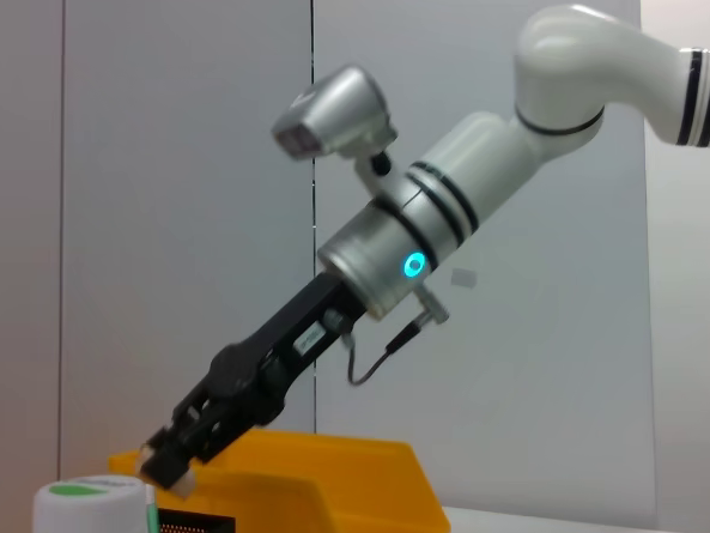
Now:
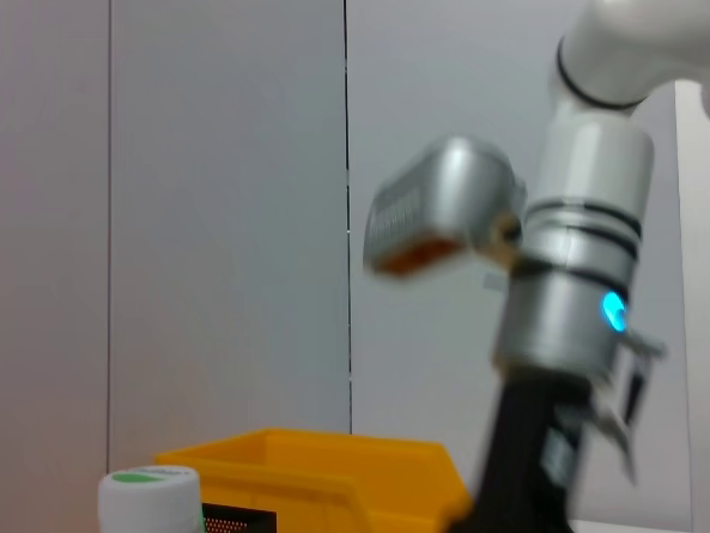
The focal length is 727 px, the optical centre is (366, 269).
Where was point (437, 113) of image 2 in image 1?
[403, 105]
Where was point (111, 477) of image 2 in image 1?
[49, 489]
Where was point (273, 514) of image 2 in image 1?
[232, 519]
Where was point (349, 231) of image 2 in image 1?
[314, 226]
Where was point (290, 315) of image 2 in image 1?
[252, 311]
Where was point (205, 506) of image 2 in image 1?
[161, 511]
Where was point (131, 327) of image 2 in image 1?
[83, 324]
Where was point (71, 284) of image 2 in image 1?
[18, 279]
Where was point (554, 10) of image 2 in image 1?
[521, 2]
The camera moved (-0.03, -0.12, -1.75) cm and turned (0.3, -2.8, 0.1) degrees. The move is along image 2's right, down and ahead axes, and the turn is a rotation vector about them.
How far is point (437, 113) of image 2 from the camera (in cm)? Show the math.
Same point in image 1: (403, 105)
Lens distortion: small
Without the rotation = (403, 105) rotated by (-0.3, 2.8, -0.1) degrees = (438, 108)
Parallax in y = 108 - 113 = -5 px, too small to triangulate
Depth: about 92.0 cm
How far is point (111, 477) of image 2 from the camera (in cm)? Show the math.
Same point in image 1: (49, 489)
Lens distortion: small
Without the rotation = (49, 489) rotated by (-0.3, 2.8, -0.1) degrees = (90, 489)
Parallax in x = 90 - 111 = -21 px
Pixels from centre = 90 - 366 = -276 px
Depth = (focal length * move right - pixels from centre * move ahead) / parallax = (727 * (-0.03) - (-276) * (-1.75)) / (-21) = (-21.81 - 483) / (-21) = -504.81 / (-21) = 24.0 cm
